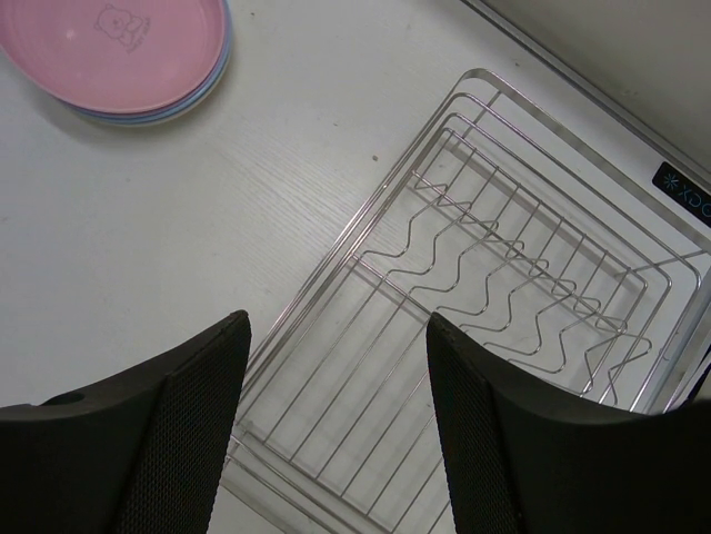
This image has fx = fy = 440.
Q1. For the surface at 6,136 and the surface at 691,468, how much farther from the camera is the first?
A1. 0.39 m

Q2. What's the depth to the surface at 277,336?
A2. 0.44 m

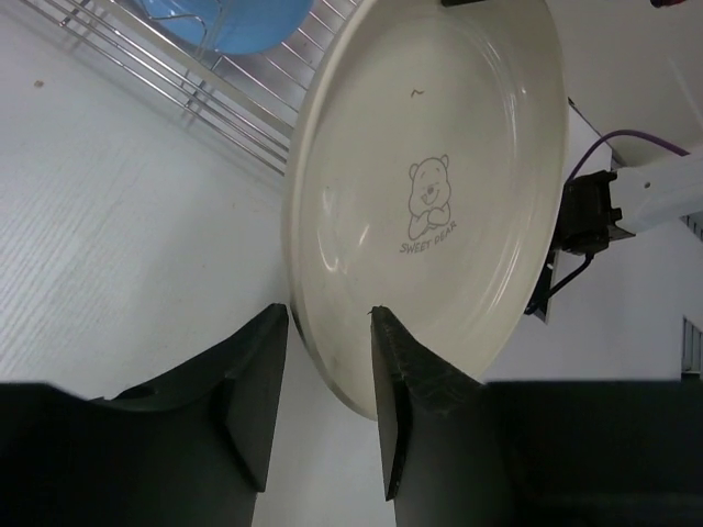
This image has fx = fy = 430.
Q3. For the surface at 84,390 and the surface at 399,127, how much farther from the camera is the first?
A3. 0.14 m

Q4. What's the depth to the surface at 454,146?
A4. 0.21 m

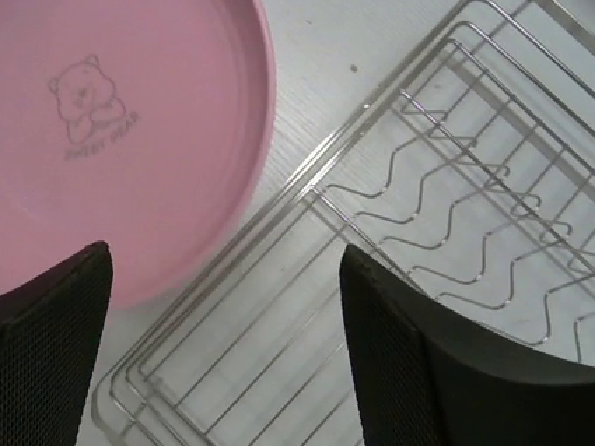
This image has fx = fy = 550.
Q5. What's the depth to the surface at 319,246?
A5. 0.45 m

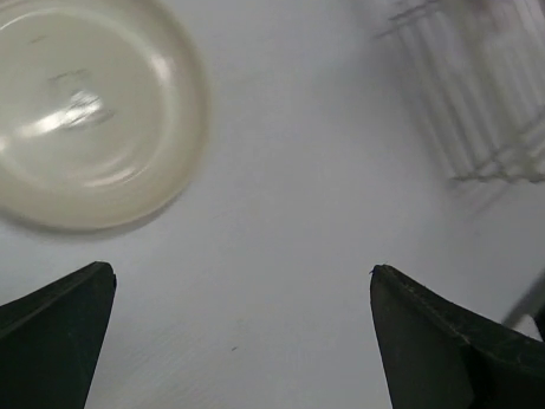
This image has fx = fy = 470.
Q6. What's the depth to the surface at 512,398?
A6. 0.07 m

